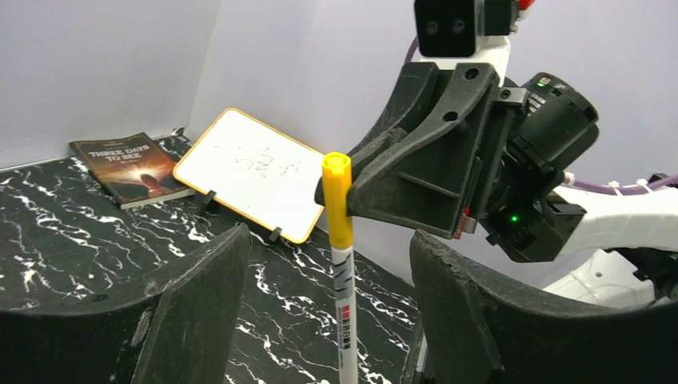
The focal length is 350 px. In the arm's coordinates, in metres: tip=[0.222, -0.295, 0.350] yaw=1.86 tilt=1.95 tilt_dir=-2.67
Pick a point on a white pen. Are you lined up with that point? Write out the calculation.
White pen: at (344, 320)
Going straight down, the gripper lands at: (328, 238)
Error right in the image ~ 0.027 m
Error up in the image ~ 0.001 m
Image right, in the arm's axes = (cos(yaw), sin(yaw)) = (cos(1.86), sin(1.86)) = (-0.285, 0.958)
Image up, in the arm's axes = (-sin(yaw), cos(yaw)) = (-0.958, -0.285)
Move = error right * image right + error up * image up = 0.027 * (-0.285, 0.958) + 0.001 * (-0.958, -0.285) = (-0.009, 0.026) m
Goal = tip + move = (0.222, -0.295) + (-0.009, 0.026) = (0.213, -0.269) m
Distance to move = sqrt((-0.009)**2 + 0.026**2) = 0.028 m
Lined up (within 0.02 m)? 0.028 >= 0.02, so no
